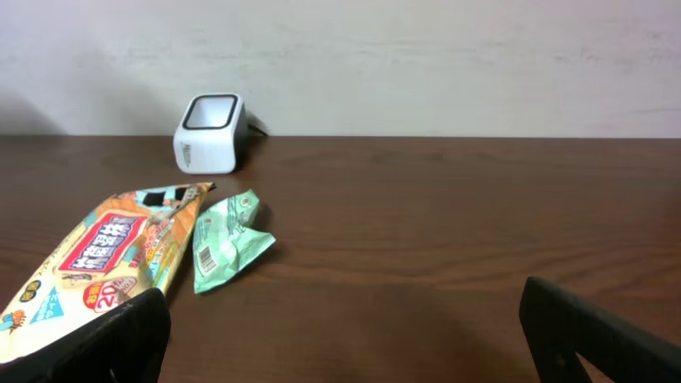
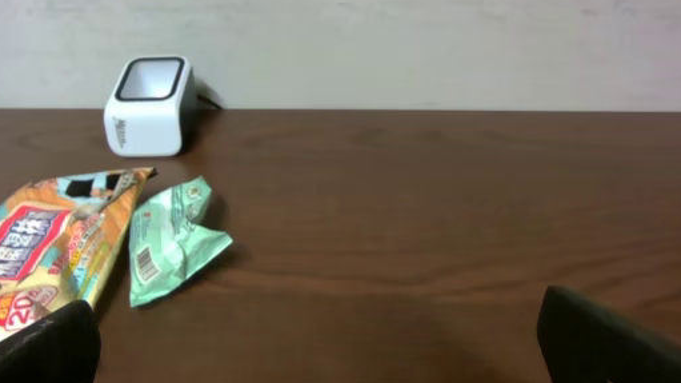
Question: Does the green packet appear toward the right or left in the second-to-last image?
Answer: Left.

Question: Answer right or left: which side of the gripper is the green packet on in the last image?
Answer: Left.

